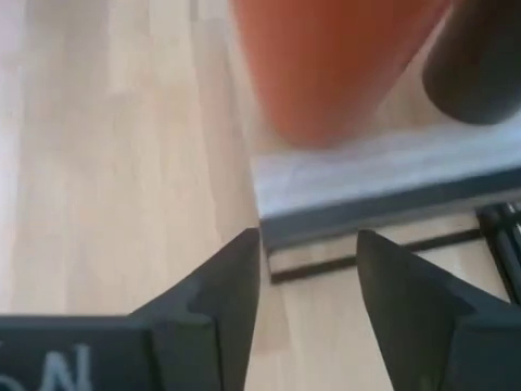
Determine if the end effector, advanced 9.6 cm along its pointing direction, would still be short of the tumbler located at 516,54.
No.
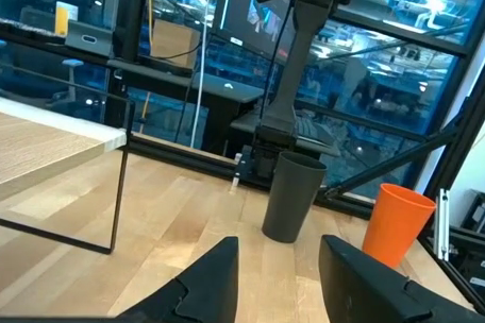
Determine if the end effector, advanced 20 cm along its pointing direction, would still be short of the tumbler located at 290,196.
Yes.
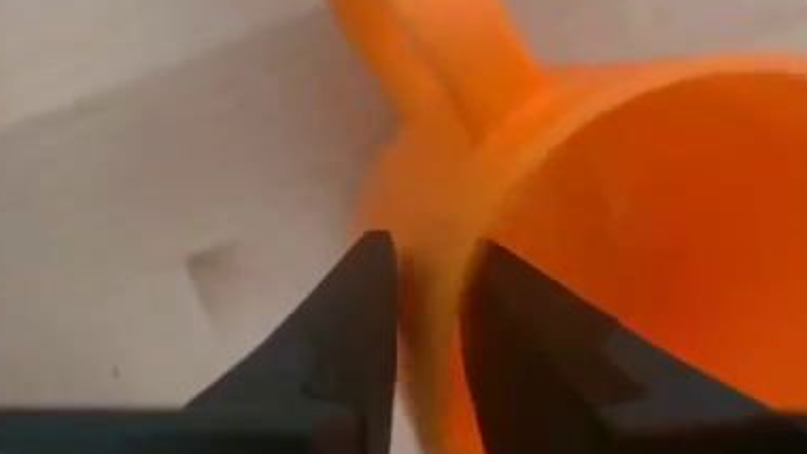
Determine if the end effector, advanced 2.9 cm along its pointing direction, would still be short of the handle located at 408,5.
No.
